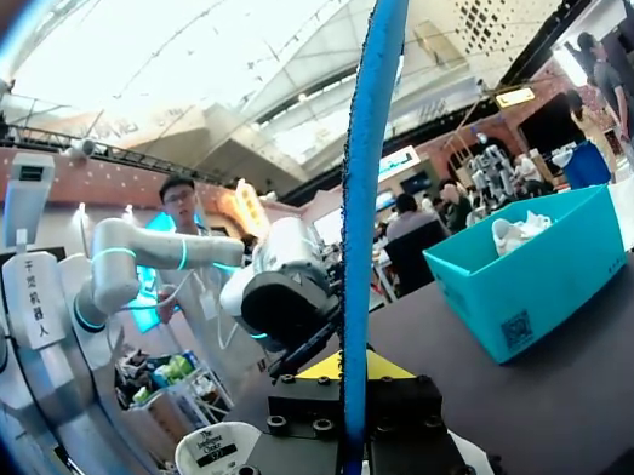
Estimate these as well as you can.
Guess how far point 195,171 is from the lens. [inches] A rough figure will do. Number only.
219
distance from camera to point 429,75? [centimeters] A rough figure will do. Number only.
506
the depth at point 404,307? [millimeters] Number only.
717
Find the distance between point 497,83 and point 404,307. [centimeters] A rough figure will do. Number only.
733
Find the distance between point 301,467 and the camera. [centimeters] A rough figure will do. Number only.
4
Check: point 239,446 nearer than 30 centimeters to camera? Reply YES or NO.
YES
